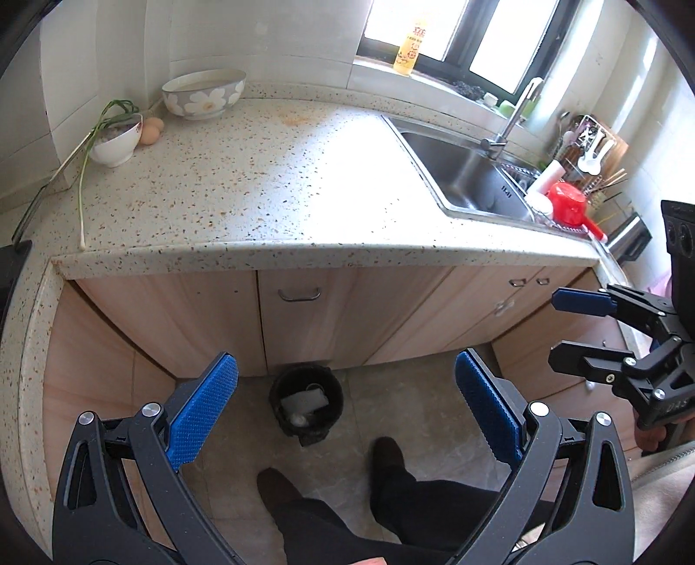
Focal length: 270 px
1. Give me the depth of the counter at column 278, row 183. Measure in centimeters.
37.4cm.
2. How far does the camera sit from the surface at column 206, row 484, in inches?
It's roughly 25.6in from the lens.
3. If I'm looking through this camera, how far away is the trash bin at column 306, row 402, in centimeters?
It's about 77.1cm away.
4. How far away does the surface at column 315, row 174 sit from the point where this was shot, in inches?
It's about 15.8in away.
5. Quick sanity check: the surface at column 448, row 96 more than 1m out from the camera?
No.
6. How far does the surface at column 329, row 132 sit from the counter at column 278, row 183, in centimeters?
approx 22.3cm
